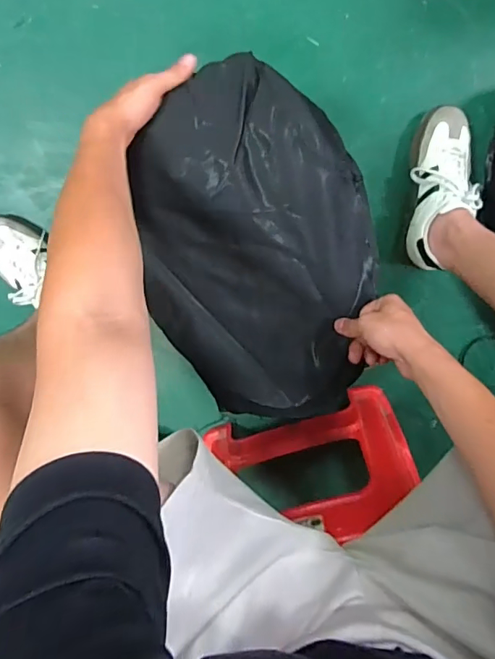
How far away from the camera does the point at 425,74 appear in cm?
70.6

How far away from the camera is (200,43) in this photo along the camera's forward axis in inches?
27.46

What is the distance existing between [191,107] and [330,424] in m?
0.552

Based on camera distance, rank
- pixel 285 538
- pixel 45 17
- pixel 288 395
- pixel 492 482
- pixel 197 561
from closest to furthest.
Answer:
pixel 492 482 → pixel 197 561 → pixel 285 538 → pixel 288 395 → pixel 45 17

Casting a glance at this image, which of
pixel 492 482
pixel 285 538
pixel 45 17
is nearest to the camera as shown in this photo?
pixel 492 482

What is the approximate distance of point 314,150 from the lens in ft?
1.723

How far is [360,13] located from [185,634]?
83.8cm

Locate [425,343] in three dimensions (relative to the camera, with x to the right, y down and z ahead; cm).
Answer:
(18.5, 1.0, 48.5)

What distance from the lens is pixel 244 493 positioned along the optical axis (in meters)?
0.545

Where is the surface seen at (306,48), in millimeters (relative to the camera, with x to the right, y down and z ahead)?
(99, -471, 696)

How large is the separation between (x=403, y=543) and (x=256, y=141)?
0.465 m

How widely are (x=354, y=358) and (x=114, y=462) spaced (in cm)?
35.7

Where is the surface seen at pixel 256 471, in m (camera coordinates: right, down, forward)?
(0.019, 0.241, 0.886)

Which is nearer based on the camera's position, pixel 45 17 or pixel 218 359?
pixel 218 359

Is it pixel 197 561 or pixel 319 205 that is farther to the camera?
pixel 319 205

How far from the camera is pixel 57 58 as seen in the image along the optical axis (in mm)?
705

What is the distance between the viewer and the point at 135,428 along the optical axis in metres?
0.315

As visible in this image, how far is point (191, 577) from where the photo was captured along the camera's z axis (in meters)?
0.453

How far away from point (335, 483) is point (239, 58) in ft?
2.451

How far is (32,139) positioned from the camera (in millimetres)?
751

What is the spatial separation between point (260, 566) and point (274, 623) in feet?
0.144

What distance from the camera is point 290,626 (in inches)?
18.59

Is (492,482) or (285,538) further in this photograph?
(285,538)
